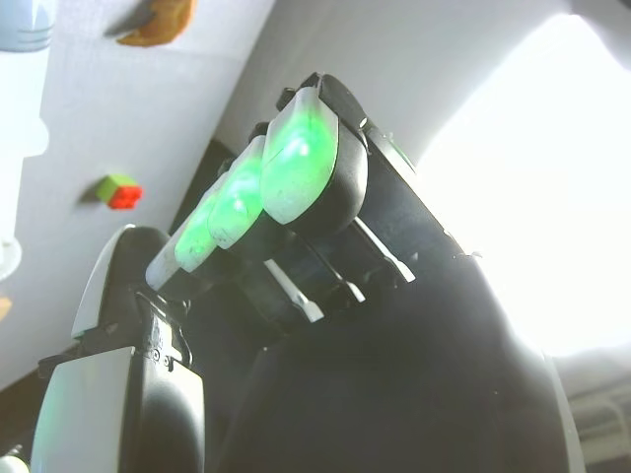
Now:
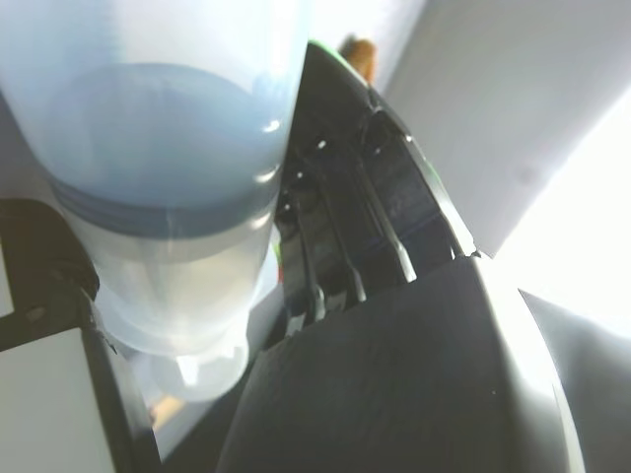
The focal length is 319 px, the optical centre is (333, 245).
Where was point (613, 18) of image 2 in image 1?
[461, 34]
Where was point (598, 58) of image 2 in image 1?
[448, 68]
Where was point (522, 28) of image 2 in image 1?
[390, 28]
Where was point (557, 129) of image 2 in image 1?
[414, 126]
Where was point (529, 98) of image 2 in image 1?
[394, 93]
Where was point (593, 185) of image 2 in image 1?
[440, 182]
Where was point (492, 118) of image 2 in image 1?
[364, 107]
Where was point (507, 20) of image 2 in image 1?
[378, 18]
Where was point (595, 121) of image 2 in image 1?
[443, 124]
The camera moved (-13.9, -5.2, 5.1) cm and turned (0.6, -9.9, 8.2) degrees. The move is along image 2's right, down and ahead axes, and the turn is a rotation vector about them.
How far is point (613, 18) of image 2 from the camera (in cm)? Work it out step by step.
Match in image 1: (461, 34)
Lens distortion: too large to triangulate
Depth by eye: about 40.7 cm
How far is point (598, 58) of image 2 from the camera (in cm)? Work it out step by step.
Match in image 1: (448, 68)
Lens distortion: too large to triangulate
Depth by eye: about 43.3 cm
